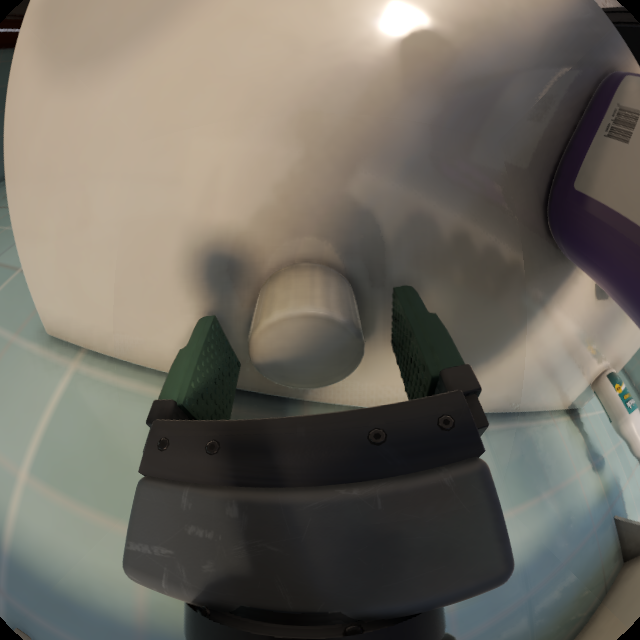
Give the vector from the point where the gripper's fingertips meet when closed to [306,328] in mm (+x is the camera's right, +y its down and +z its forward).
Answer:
(0, -2, -18)

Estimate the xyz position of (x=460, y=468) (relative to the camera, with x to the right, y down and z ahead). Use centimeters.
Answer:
(3.2, 3.3, 4.7)

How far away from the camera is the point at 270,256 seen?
0.133 m

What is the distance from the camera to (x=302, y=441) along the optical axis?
0.060m

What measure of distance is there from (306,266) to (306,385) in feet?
0.208

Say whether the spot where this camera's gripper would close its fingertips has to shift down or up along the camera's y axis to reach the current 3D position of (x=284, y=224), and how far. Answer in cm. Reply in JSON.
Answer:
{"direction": "up", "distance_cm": 5.2}

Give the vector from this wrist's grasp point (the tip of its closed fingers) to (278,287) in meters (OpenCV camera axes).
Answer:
(-0.014, -0.021, -0.008)

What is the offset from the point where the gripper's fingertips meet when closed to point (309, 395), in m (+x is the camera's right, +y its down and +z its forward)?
(-0.003, 0.058, 0.084)

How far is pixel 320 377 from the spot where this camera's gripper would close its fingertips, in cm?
2.6

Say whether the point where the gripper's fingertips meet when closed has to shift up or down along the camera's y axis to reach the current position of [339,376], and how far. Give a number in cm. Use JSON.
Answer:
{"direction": "down", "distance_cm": 2.4}

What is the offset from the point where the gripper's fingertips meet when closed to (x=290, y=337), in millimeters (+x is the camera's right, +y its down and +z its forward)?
(-7, 3, -15)

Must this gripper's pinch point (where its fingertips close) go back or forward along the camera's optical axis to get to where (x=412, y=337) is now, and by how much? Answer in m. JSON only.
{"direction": "back", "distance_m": 0.037}

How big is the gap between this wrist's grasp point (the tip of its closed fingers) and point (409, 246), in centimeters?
7.0

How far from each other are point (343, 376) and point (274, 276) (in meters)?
0.064

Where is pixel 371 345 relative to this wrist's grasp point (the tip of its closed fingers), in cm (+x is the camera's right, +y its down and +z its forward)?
(4.2, 1.2, 4.8)

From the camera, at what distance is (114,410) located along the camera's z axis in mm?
154

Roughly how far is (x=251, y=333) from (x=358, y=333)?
0.157 ft

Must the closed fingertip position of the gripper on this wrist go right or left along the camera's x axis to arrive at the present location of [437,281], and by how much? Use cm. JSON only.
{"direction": "right", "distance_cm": 7.7}

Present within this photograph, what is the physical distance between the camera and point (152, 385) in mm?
185

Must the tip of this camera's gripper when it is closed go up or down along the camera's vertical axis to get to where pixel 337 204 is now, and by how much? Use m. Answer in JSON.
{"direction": "up", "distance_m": 0.060}
